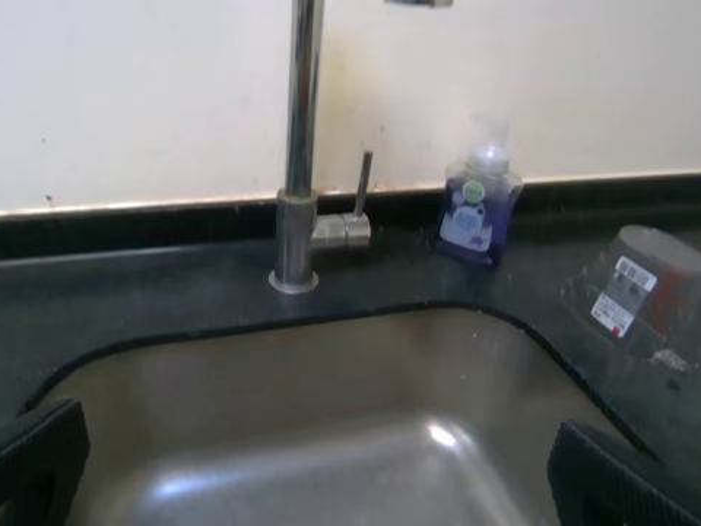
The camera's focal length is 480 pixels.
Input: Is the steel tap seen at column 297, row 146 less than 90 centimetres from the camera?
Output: yes
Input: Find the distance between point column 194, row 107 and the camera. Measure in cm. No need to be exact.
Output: about 45 centimetres
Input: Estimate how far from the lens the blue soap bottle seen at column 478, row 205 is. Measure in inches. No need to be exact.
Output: about 22 inches
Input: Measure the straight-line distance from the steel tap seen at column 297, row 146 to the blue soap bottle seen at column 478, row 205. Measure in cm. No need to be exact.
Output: about 24 centimetres
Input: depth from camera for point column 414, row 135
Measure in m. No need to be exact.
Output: about 0.57 metres
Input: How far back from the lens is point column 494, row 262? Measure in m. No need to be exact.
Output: about 0.57 metres
